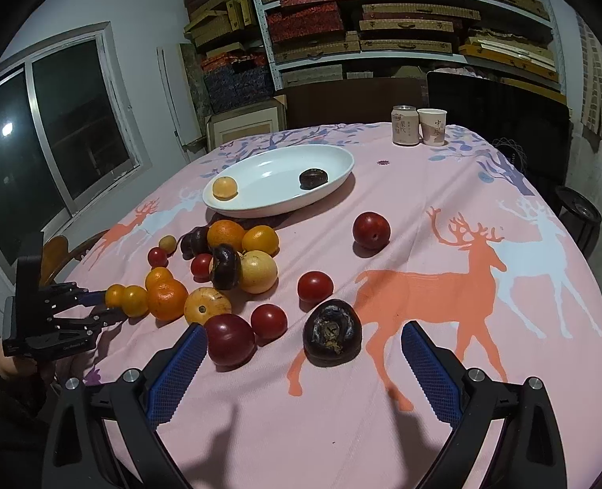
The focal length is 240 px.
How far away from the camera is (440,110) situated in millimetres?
442

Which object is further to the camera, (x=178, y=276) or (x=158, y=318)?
(x=178, y=276)

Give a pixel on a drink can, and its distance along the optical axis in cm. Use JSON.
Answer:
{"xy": [405, 126], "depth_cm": 46.3}

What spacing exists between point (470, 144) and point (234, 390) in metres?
0.64

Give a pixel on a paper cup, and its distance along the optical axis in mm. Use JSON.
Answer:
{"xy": [433, 127], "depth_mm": 446}

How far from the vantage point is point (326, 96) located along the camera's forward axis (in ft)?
4.16

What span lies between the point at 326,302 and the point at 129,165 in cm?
164.1

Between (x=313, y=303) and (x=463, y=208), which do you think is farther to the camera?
(x=463, y=208)

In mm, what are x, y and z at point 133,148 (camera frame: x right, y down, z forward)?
(-1082, -634, 1218)

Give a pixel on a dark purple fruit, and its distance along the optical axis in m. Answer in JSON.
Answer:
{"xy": [332, 333], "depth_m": 0.161}

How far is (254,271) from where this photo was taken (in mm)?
214

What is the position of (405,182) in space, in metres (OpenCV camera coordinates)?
(0.161, -0.097, 0.345)

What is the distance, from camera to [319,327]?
166 millimetres

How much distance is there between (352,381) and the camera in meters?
0.14

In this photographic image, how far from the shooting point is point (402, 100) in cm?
112.6

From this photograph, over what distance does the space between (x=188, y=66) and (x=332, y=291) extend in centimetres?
197.4

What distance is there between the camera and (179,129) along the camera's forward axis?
143.9cm

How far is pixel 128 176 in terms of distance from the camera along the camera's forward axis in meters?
1.19

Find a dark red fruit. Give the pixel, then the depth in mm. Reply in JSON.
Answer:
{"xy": [230, 339], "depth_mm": 158}

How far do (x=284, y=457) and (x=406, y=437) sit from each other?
0.250 ft

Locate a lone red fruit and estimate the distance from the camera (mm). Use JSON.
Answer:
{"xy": [371, 231], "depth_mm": 230}

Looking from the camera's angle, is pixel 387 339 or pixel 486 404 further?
pixel 387 339
